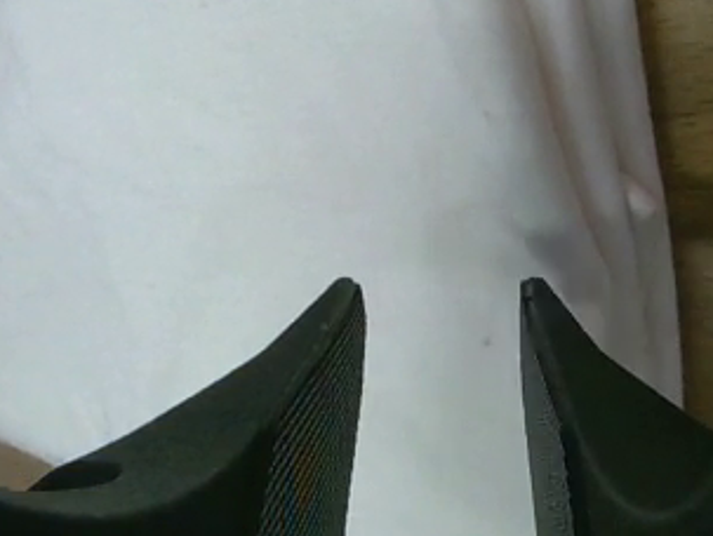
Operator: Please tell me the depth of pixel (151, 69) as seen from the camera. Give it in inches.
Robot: The depth is 7.7 inches.
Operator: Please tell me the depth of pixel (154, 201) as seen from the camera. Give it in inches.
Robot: The depth is 8.4 inches.
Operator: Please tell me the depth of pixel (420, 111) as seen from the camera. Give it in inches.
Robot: The depth is 6.0 inches.
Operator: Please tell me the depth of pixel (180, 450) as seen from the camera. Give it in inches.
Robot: The depth is 3.4 inches.
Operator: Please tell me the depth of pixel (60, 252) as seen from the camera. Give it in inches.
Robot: The depth is 9.7 inches.
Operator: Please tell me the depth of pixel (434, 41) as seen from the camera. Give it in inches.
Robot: The depth is 5.7 inches.
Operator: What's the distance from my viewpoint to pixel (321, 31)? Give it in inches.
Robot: Around 6.3 inches.
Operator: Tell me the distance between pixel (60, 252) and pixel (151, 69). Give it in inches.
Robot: Roughly 2.8 inches in a straight line.
